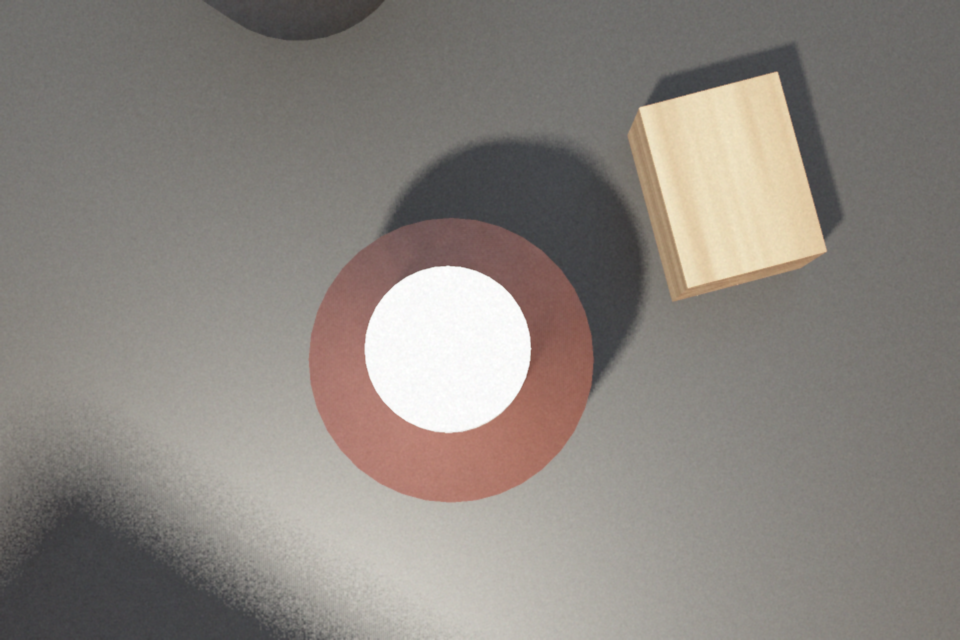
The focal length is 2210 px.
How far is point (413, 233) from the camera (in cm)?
43.9
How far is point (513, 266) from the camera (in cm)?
43.1
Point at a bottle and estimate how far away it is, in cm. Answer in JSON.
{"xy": [451, 360], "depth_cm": 40.1}
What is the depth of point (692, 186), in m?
0.496
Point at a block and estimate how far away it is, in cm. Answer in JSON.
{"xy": [725, 186], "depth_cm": 49.6}
